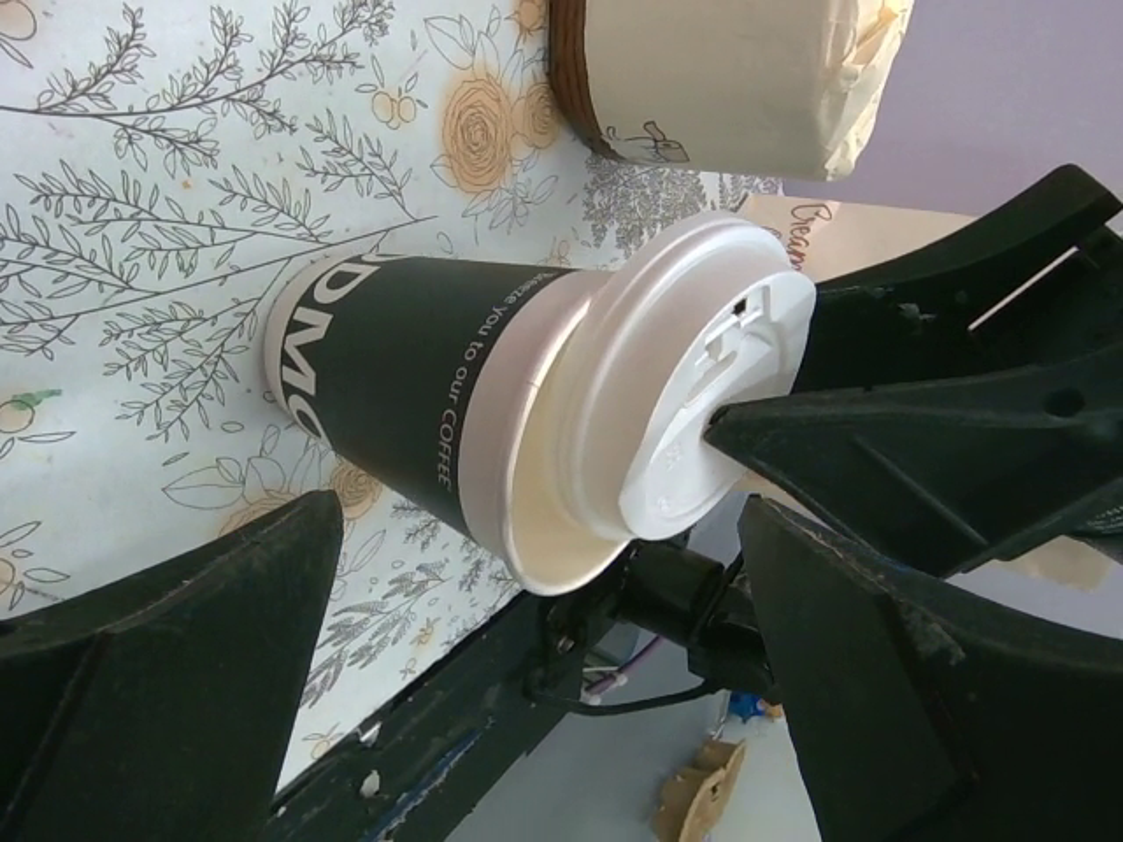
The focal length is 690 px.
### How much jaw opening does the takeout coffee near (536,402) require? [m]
About 0.082 meters.

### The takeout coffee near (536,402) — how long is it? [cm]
About 13.2 centimeters.

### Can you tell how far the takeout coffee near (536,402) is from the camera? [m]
About 0.140 meters.

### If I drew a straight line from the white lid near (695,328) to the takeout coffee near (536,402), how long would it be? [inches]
About 1.4 inches.

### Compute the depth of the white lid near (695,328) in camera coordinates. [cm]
About 14.3 centimeters.

